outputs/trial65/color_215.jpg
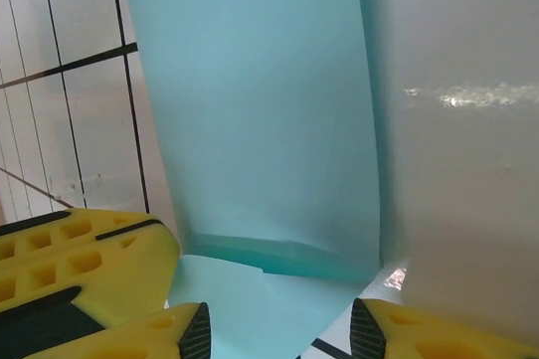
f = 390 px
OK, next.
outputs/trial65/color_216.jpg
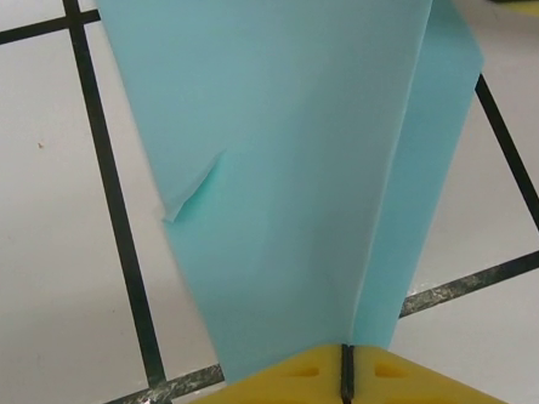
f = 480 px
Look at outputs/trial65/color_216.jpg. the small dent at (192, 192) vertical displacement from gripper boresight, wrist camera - up 2.0 cm
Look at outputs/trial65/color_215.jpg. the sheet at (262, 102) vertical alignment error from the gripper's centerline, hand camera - up 3.9 cm
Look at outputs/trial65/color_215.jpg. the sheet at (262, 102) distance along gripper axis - 4.7 cm
